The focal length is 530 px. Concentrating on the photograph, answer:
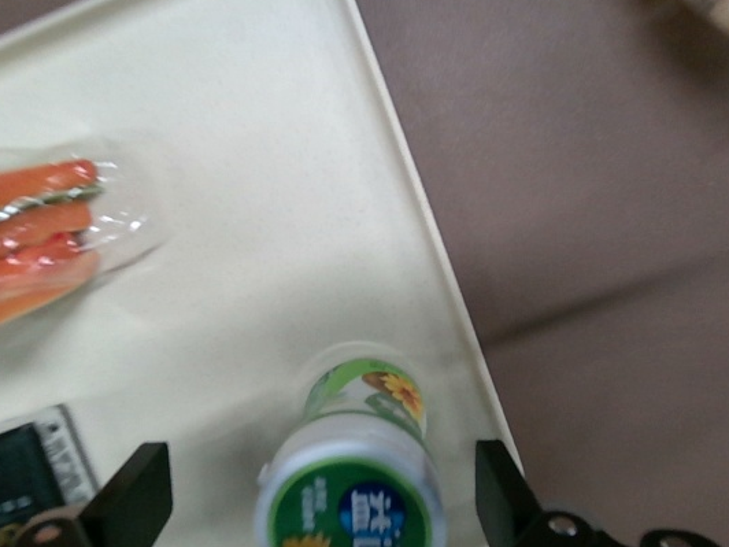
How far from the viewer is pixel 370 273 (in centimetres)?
22.0

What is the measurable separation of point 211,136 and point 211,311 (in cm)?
7.4

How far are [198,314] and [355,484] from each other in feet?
0.376

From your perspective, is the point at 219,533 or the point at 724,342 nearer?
the point at 724,342

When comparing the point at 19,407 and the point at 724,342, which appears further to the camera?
the point at 19,407

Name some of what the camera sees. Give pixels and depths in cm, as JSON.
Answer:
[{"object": "green gum", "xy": [352, 520], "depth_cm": 14.5}, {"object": "cream tray", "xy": [258, 141], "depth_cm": 21.5}]

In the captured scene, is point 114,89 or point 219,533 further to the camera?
point 219,533

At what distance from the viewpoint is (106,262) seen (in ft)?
0.735

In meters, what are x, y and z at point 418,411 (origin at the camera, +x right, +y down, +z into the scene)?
(0.021, 0.053, 0.203)

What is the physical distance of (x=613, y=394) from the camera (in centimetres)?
22.2

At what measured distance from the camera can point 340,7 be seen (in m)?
0.204

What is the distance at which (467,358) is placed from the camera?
22.1cm

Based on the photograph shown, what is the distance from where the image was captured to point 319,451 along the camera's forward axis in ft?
0.472

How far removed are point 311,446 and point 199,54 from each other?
0.161 metres

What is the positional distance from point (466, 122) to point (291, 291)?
0.100 meters

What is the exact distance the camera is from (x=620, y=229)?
0.213 m

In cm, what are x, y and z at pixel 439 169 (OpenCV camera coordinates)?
(3.0, -4.2, 21.5)

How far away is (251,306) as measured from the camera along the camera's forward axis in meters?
0.225
